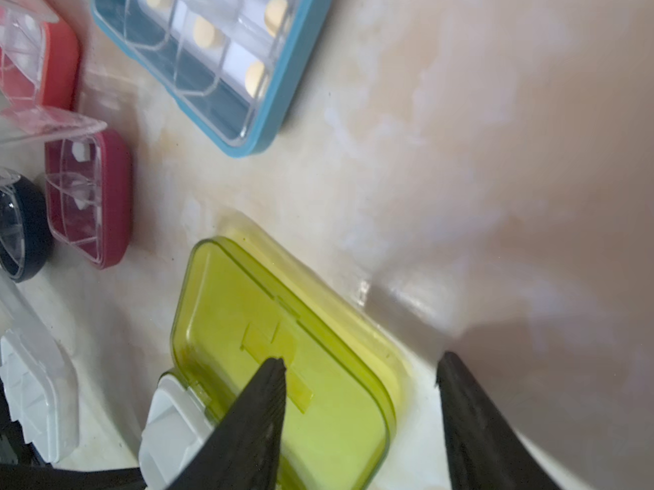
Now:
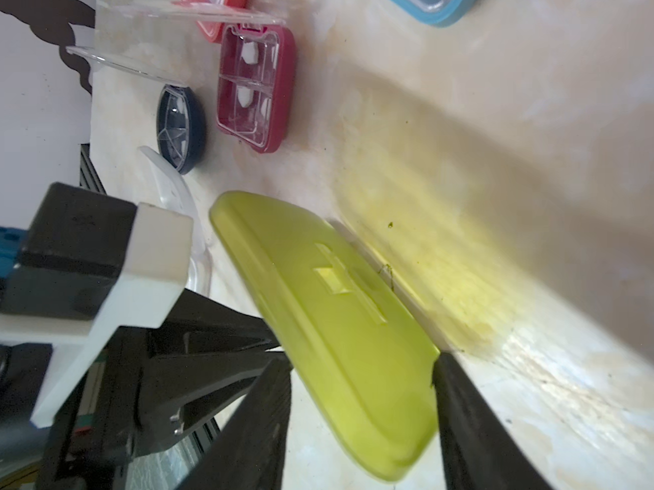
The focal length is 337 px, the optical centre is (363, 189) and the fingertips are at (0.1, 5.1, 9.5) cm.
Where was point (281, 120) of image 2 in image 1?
[120, 230]
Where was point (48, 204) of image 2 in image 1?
out of view
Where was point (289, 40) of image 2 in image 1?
[115, 144]
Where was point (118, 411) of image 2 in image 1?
out of view
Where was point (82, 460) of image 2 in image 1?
out of view
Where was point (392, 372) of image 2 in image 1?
out of view
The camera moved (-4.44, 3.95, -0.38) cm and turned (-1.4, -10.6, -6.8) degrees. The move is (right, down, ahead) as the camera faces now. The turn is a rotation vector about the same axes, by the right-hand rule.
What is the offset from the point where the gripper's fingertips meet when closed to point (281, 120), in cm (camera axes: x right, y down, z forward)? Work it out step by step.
In image 1: (120, 230)
Lens distortion: small
Without the rotation = (120, 230) rotated by (1.4, 10.6, 6.8) degrees = (202, 195)
Disparity in x = 202 - 281 = -79 px
Pixels from centre = 202 - 363 = -161 px
Depth = (focal length × move right - pixels from centre × move ahead) / disparity = (337 × (-4.44) - (-161) × (-0.38)) / (-79) = (-1496.28 - 61.18) / (-79) = -1557.46 / (-79) = 19.7 cm
Right of the camera ≈ -4.8 cm
Down from the camera ≈ -3.7 cm
From the fingertips = (right, down, depth) - fingertips = (-4.8, -3.7, 19.7) - (0.1, 5.1, 9.5) = (-4.9, -8.8, 10.2) cm
Is that point where the fingertips would close? no
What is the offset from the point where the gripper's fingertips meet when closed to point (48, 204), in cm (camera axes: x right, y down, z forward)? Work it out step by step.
In image 1: out of view, so can't triangulate
Depth ≈ 10.2 cm
Right of the camera = (x - centre x) × depth / focal length = (48 - 363) × 10.2 / 337 = -9.5 cm
Down from the camera = (y - centre y) × depth / focal length = (204 - 189) × 10.2 / 337 = 0.5 cm
From the fingertips = (right, down, depth) - fingertips = (-9.5, 0.5, 10.2) - (0.1, 5.1, 9.5) = (-9.6, -4.6, 0.7) cm
Is that point where the fingertips would close? no
